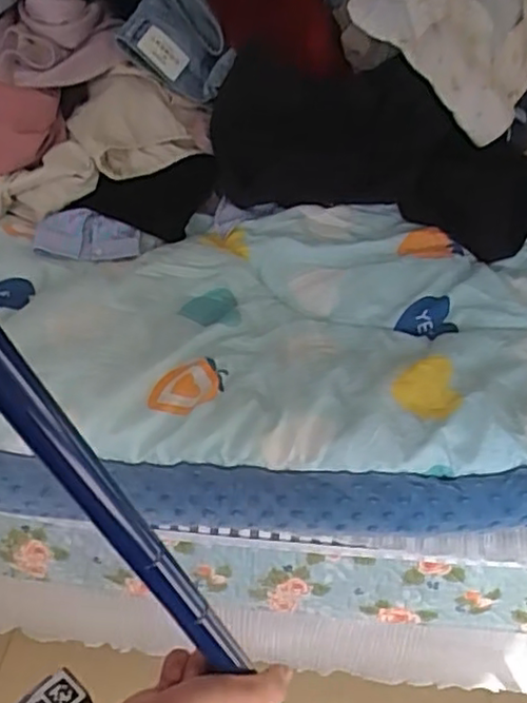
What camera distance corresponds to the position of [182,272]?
35.35 inches

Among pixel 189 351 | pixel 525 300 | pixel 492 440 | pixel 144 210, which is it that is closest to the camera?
pixel 492 440

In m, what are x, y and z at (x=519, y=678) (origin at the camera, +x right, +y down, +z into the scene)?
(0.332, 0.425, 0.898)

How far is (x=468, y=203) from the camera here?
939 mm

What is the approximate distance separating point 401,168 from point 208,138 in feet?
0.913

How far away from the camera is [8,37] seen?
3.249 ft

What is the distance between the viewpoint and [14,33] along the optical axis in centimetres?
98.6

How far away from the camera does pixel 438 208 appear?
0.944 meters

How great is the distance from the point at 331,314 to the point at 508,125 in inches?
13.72

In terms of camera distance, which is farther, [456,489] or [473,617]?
[473,617]

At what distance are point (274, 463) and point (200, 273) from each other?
29.1 centimetres

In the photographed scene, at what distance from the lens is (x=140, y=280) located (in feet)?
2.875

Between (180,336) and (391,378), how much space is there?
24.7 cm

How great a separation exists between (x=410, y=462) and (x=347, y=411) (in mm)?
88

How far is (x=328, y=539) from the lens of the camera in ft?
2.432

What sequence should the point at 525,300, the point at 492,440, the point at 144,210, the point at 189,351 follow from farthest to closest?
the point at 144,210 → the point at 525,300 → the point at 189,351 → the point at 492,440

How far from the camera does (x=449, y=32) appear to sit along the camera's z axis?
34.27 inches

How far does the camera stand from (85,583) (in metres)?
0.833

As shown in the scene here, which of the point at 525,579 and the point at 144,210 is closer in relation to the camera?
the point at 525,579

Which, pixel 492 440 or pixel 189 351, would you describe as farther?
pixel 189 351

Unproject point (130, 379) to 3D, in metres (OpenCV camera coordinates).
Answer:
(-0.148, 0.032, 0.764)

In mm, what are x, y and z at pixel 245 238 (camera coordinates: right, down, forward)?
(-25, -155, 948)

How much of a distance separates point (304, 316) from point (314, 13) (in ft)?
1.424
